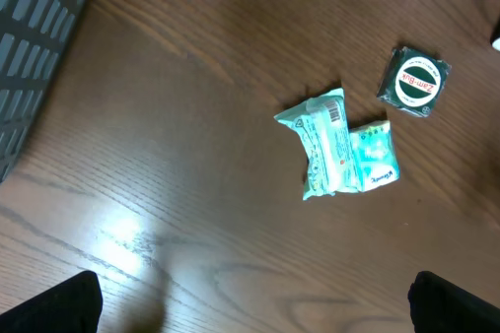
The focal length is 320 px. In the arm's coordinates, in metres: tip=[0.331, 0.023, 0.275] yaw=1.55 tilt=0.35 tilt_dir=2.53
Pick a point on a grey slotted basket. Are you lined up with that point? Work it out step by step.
Grey slotted basket: at (1, 37)
Where the gripper would land: (203, 166)
Error right in the picture ≈ -0.131 m
Error up in the picture ≈ 0.101 m
Picture right, in the arm's axes = (cos(yaw), sin(yaw)) = (cos(1.55), sin(1.55)) = (0.021, 1.000)
Picture up, in the arm's axes = (-sin(yaw), cos(yaw)) = (-1.000, 0.021)
Move = error right · picture right + error up · picture up = -0.131 · (0.021, 1.000) + 0.101 · (-1.000, 0.021) = (-0.104, -0.129) m
Goal = tip + move = (0.331, 0.023) + (-0.104, -0.129) = (0.227, -0.106) m
Distance to move = √((-0.104)² + (-0.129)²) = 0.166 m
Lined up (within 0.02 m)? 0.166 ≥ 0.02, so no
